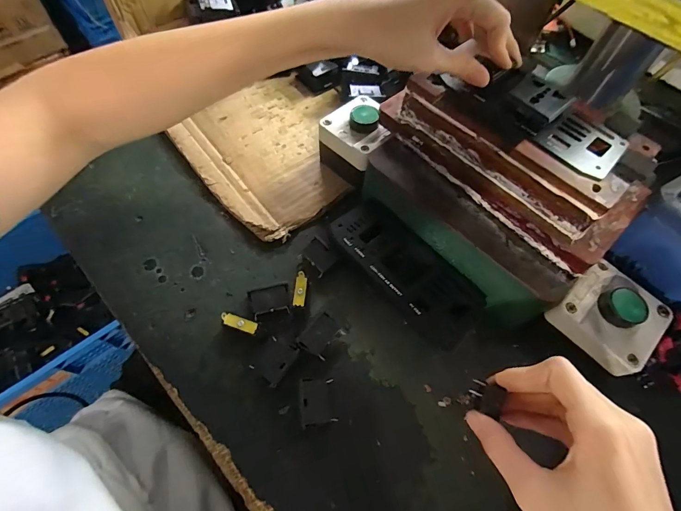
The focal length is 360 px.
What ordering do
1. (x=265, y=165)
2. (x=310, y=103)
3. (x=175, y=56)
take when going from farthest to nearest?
(x=310, y=103)
(x=265, y=165)
(x=175, y=56)

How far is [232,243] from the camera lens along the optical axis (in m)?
0.35

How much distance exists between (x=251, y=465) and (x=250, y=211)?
22.1 centimetres

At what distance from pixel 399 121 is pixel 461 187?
82 mm

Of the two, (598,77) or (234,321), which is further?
(598,77)

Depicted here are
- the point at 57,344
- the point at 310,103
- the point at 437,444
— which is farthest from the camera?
the point at 57,344

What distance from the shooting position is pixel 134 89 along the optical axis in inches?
9.85

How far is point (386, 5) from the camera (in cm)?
24.7

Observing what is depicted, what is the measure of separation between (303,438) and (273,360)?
2.40 inches

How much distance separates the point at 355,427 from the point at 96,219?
0.30 metres

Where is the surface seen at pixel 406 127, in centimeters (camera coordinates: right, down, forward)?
(5.9, -11.4, 32.3)

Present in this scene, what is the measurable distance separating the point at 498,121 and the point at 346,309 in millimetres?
196

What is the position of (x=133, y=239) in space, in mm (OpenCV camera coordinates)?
(-195, -15, 341)

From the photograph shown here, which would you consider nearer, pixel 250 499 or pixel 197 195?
pixel 250 499

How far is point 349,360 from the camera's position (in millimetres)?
303

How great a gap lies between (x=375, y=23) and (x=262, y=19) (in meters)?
0.08

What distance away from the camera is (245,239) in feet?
1.15

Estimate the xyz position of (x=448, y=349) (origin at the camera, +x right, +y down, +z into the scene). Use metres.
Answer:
(0.091, 0.079, 0.306)

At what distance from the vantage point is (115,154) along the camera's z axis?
1.253 feet

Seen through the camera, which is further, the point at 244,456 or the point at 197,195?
the point at 197,195

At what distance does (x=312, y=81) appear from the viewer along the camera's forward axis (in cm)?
45.1

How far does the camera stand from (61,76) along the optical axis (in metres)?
0.24

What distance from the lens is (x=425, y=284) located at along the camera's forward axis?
30.9 centimetres
